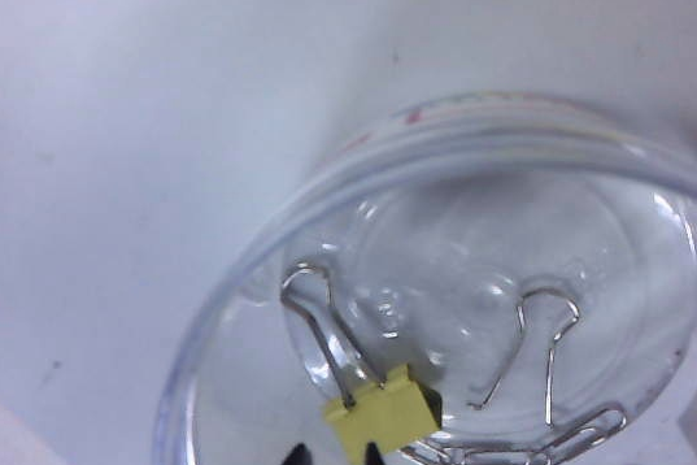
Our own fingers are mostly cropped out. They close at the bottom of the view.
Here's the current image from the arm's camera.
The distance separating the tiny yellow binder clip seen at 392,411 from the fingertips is four centimetres.
